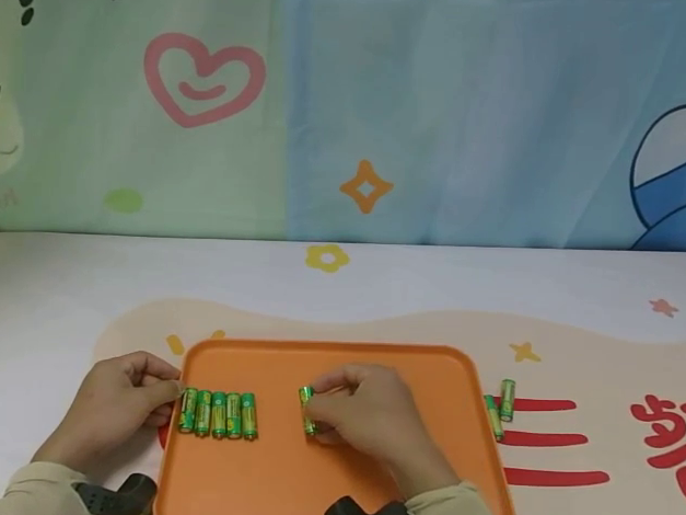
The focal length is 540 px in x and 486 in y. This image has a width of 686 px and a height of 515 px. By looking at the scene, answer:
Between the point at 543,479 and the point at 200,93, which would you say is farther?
the point at 200,93

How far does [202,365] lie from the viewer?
1.776 ft

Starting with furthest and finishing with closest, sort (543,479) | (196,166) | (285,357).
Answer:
(196,166)
(285,357)
(543,479)

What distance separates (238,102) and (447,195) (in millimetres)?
278

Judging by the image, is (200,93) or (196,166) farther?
(196,166)

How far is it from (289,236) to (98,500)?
412 mm

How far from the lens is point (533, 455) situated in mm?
509

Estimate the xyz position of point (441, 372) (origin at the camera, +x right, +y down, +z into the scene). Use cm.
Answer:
(10.0, 13.1, 55.8)

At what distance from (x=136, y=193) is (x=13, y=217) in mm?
174

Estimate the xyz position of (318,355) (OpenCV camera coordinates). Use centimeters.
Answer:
(-2.6, 11.6, 57.0)

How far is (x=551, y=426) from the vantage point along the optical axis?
54.1 cm

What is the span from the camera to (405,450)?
398 millimetres

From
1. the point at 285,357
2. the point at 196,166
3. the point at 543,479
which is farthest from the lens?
the point at 196,166

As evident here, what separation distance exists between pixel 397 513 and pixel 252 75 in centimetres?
46.8

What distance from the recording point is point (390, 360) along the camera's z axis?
22.31 inches

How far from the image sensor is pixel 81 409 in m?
0.429

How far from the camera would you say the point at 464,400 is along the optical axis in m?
0.539

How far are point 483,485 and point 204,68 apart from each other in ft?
1.677

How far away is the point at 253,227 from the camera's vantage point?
69.5cm

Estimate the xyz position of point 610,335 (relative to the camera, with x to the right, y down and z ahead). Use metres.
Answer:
(0.304, 0.100, 0.638)

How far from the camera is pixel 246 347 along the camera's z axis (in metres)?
0.565

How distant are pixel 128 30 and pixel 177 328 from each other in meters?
0.343
